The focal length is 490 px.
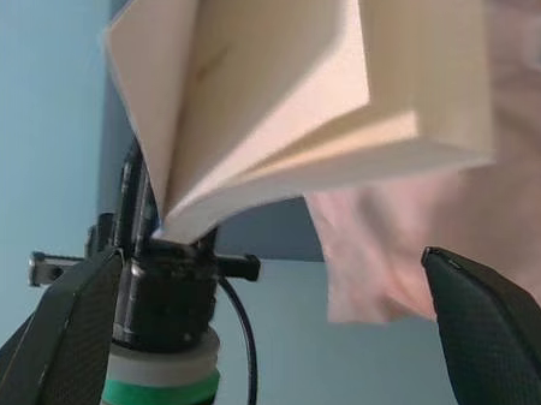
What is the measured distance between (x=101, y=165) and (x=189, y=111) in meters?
0.587

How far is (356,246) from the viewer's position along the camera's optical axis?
1.434 feet

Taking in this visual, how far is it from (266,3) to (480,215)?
25.8 cm

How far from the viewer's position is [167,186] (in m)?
0.165

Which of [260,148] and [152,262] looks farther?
[152,262]

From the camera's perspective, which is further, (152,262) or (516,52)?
(516,52)

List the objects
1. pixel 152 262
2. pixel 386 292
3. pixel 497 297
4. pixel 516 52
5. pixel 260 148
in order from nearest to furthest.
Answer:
pixel 497 297, pixel 260 148, pixel 152 262, pixel 516 52, pixel 386 292

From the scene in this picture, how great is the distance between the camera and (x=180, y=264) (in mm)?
193

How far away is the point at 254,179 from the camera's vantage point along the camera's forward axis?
0.125 meters

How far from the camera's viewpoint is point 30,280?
19.0 cm

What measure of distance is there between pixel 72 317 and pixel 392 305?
38.4 centimetres

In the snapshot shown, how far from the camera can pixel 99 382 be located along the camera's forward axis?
0.293ft

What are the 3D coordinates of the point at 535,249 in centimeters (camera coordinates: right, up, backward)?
(17.5, -3.1, -34.4)

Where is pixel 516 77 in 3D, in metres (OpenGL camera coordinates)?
(0.161, 0.082, -0.340)

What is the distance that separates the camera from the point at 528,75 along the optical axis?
34.0cm

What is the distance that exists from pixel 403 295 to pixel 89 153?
50.3 centimetres

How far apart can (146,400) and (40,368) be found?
0.140m

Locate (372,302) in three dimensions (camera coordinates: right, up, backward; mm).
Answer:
(90, -90, -452)

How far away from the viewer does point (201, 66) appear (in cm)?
15.2

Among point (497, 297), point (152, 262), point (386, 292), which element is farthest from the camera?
point (386, 292)

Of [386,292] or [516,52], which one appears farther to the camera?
[386,292]

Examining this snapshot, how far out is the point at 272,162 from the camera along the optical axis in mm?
117

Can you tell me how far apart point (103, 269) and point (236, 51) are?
78 millimetres
